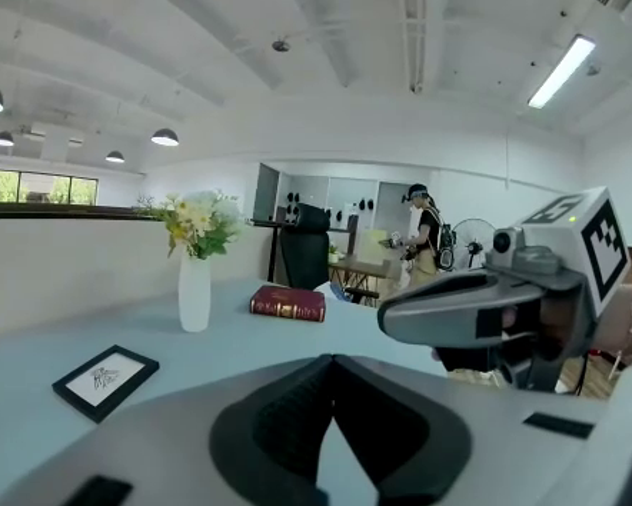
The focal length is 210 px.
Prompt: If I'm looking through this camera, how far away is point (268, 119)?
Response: 369.8 cm

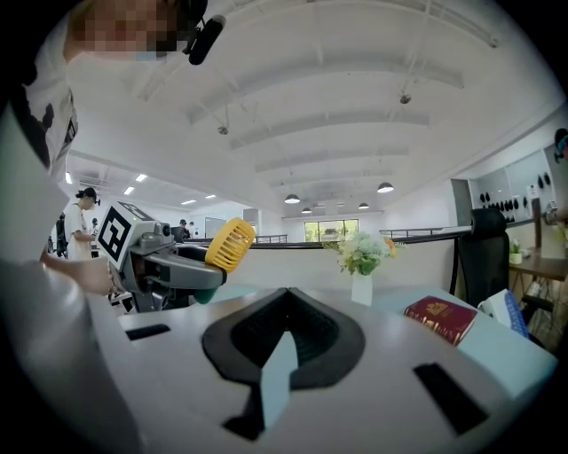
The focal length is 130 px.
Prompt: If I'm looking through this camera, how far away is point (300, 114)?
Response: 265.1 cm

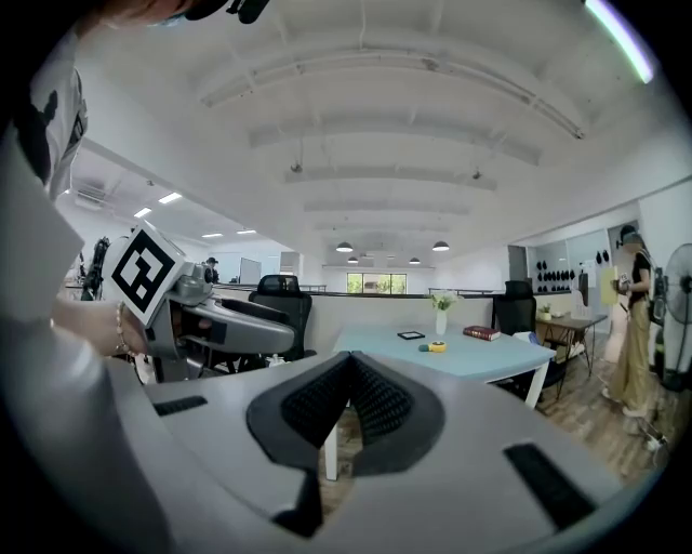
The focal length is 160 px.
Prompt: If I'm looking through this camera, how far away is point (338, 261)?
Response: 720.5 cm

